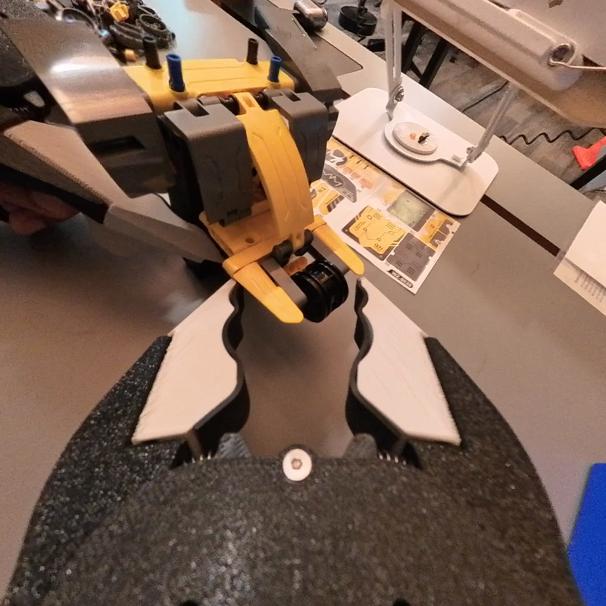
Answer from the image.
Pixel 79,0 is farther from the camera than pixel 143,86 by 209 millimetres.
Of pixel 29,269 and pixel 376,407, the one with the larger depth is pixel 29,269.
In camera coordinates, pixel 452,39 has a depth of 199 millimetres.
